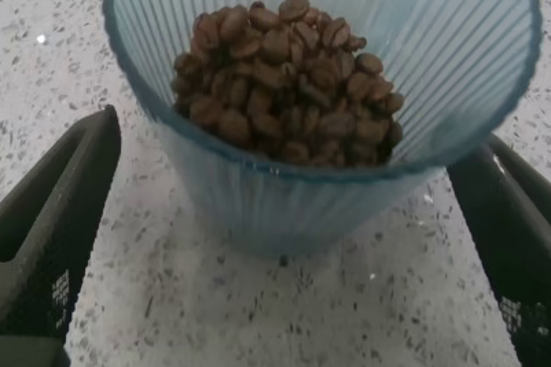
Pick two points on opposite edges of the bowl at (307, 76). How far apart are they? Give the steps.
Actual size ≈ 7.0 cm
Edges: (127, 76), (529, 76)
Size in the image = 529 − 127 = 402 px
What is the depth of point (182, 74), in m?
0.130
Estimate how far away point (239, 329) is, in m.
0.158
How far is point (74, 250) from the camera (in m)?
0.092
